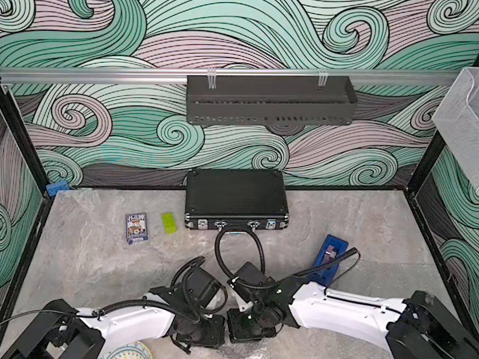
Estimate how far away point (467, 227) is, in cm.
102.7
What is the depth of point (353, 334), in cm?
56.4
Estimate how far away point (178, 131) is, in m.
1.13
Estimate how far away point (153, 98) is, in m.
1.04
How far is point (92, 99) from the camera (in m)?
1.05
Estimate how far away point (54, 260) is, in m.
1.07
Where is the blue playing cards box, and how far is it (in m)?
(134, 223), 1.125 m
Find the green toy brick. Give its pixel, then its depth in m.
(168, 219), 1.140 m
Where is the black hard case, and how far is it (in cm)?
(223, 199), 114.6 cm
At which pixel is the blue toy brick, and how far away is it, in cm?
(53, 189), 124.6 cm
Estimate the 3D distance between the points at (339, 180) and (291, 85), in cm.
42.2
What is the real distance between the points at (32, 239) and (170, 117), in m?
0.56
